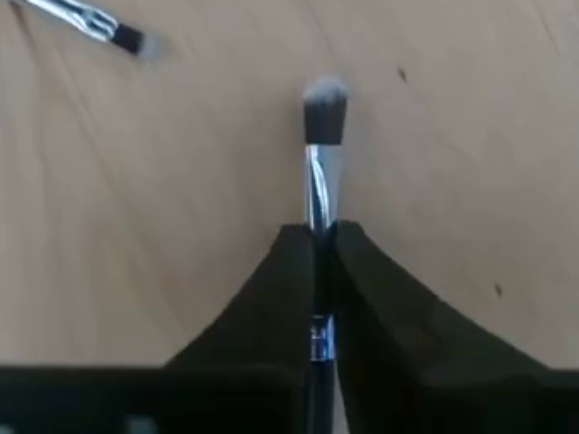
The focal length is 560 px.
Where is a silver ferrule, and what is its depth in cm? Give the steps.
Location: (324, 155)
Endpoints: (323, 145), (323, 237)
Size in the image = 237 - 145 = 92 px
Actual size ~ 1.8 cm
Depth = focal length * actual size / size in the image = 560 * 1.8 / 92 = 11.0 cm
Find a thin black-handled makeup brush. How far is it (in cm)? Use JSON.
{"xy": [327, 92], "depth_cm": 10.9}
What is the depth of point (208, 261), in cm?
11.2
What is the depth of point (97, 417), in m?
0.035
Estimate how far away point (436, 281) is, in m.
0.112
